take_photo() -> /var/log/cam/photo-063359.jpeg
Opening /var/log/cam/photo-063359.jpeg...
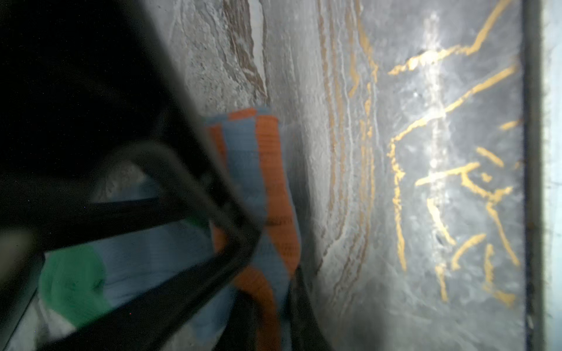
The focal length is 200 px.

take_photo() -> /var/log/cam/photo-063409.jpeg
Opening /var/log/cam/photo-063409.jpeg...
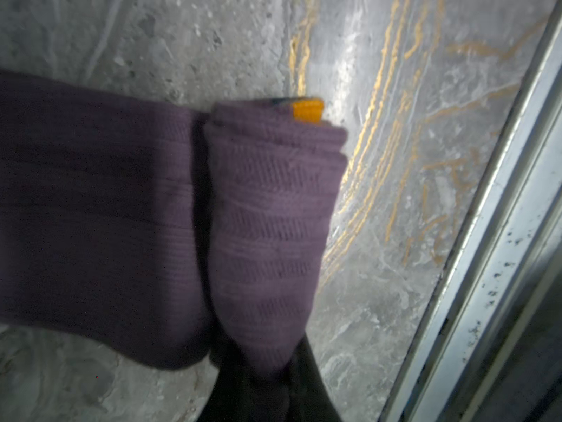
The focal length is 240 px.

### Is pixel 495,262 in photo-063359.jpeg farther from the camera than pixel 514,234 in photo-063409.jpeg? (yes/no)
No.

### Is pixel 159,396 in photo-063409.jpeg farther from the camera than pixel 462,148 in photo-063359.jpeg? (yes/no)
Yes.

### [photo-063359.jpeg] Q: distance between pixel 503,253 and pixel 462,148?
4 centimeters.

